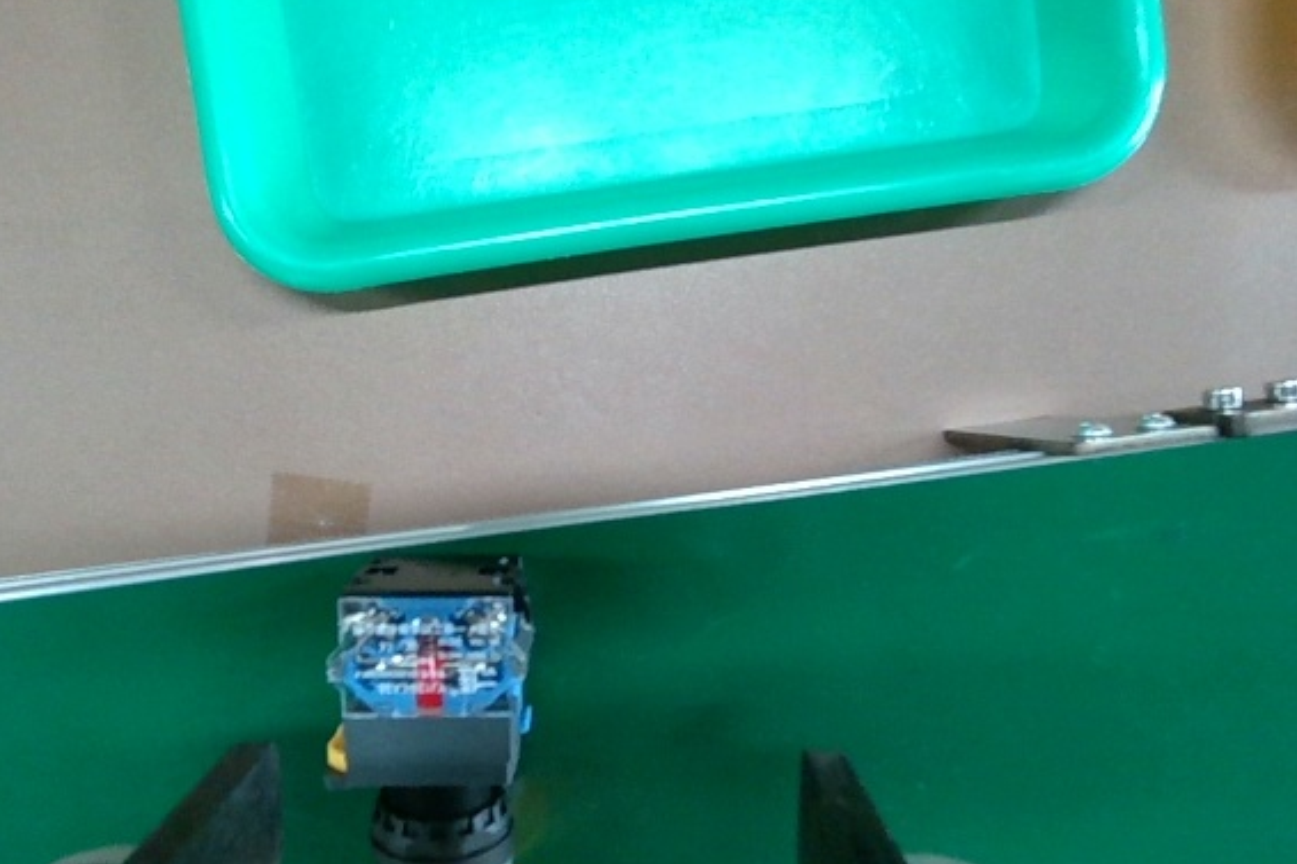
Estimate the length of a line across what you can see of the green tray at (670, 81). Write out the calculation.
Real span ≈ 25.3 cm
Edges: (195, 95), (1160, 95)
Span in the image = 1160 - 195 = 965 px
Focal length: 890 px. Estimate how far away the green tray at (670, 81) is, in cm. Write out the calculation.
Depth = focal length * real span / span in the image = 890 * 25.3 / 965 = 23.3 cm
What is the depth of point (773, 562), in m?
0.194
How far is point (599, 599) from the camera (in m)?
0.195
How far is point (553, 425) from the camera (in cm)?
26.2
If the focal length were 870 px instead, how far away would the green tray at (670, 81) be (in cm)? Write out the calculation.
Depth = focal length * real span / span in the image = 870 * 25.3 / 965 = 22.8 cm
